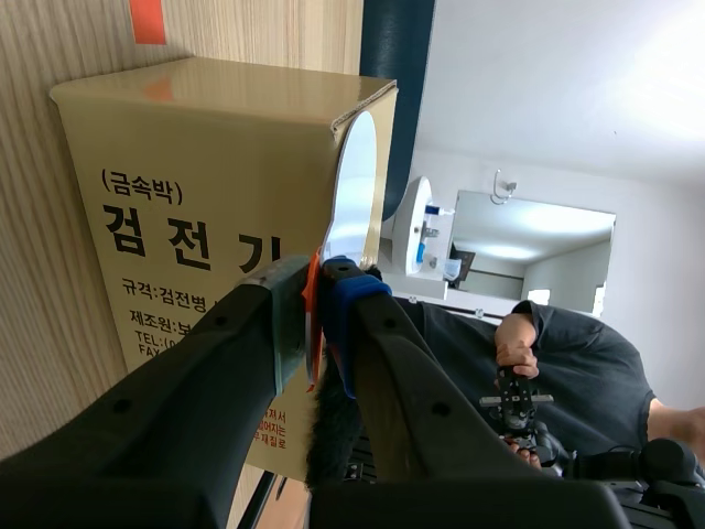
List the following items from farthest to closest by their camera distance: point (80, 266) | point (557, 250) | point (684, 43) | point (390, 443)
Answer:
point (557, 250), point (684, 43), point (80, 266), point (390, 443)

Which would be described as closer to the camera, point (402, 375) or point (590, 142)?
point (402, 375)

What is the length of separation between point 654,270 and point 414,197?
1529 mm

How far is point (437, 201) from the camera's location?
9.623ft

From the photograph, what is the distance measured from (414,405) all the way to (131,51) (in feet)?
0.620

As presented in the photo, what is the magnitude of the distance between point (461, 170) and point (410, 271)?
2.630 ft

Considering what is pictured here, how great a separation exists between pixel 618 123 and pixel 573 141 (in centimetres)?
28.5

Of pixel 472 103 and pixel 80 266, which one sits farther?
pixel 472 103

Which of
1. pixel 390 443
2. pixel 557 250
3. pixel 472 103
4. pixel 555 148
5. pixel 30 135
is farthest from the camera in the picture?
pixel 557 250

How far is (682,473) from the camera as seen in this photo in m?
0.845

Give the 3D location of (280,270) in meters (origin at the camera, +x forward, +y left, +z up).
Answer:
(0.109, 0.020, -0.002)

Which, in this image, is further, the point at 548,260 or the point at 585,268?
the point at 548,260

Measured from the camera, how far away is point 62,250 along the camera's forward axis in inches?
6.46

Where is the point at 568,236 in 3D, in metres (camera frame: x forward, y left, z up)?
(2.972, -1.456, 0.178)

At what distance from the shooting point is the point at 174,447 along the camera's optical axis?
65 mm

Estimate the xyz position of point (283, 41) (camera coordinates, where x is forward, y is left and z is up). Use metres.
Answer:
(0.315, 0.055, 0.163)

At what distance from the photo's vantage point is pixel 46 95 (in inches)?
5.78

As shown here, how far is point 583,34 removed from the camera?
159.0cm

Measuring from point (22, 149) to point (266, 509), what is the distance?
475 millimetres

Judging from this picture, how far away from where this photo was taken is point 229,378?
0.080 meters

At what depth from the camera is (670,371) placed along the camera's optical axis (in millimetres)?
2509

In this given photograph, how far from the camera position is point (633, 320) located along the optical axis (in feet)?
8.471

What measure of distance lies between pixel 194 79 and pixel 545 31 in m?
1.834
